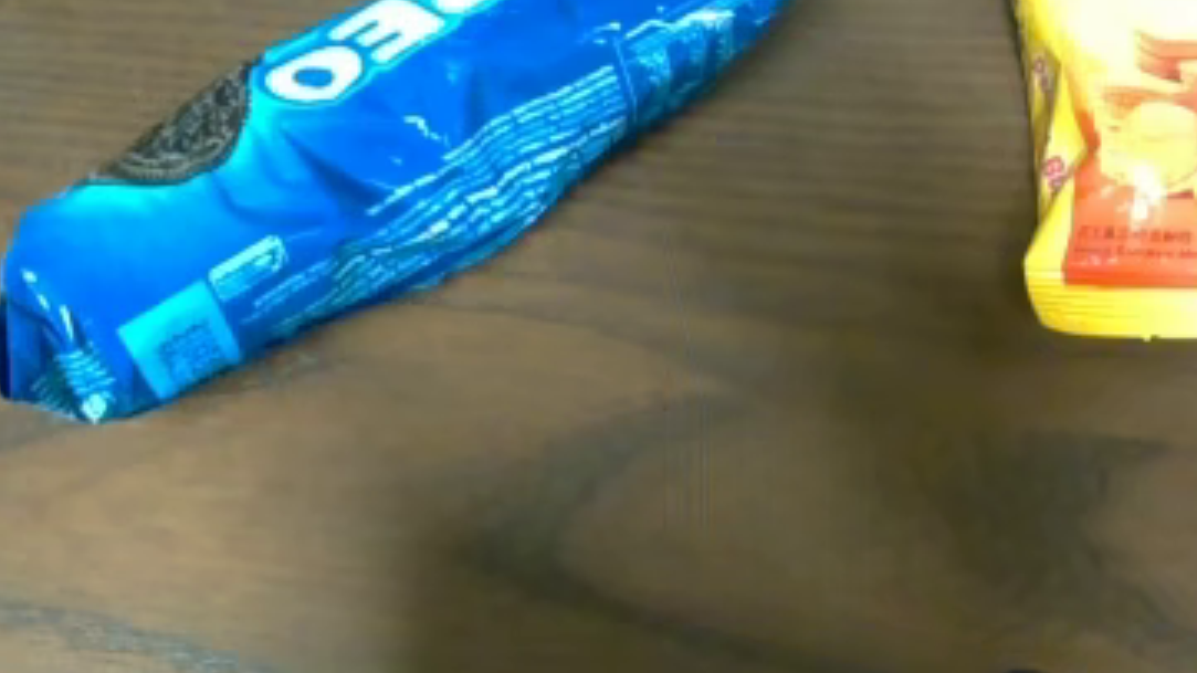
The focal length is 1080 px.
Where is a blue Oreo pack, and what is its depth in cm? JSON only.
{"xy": [359, 167], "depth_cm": 19.2}
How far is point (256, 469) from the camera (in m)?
0.21
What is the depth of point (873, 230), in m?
0.22
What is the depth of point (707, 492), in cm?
20.1
